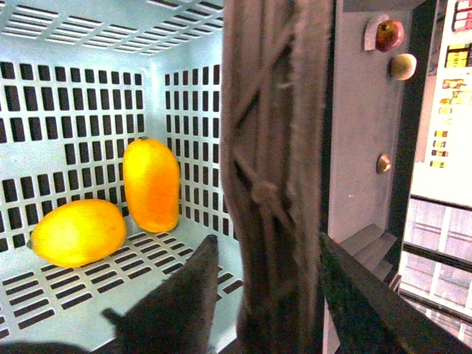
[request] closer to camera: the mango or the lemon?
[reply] the lemon
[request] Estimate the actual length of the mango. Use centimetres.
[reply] 10.9 cm
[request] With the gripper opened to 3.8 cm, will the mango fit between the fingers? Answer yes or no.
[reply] no
